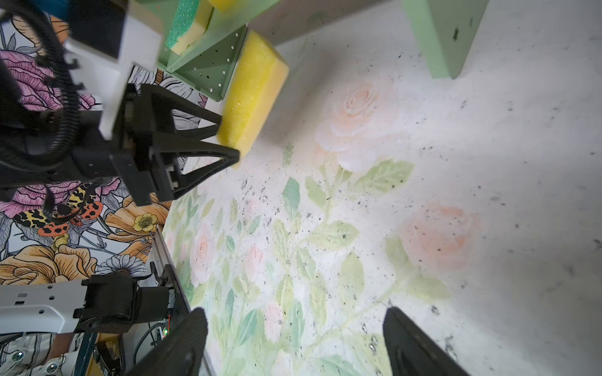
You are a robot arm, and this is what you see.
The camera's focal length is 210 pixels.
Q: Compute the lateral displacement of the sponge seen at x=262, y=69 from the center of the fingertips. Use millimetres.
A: left 28
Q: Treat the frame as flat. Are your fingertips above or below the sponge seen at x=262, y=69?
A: below
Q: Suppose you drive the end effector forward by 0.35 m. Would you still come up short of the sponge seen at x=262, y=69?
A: no
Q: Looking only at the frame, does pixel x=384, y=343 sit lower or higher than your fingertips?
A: lower
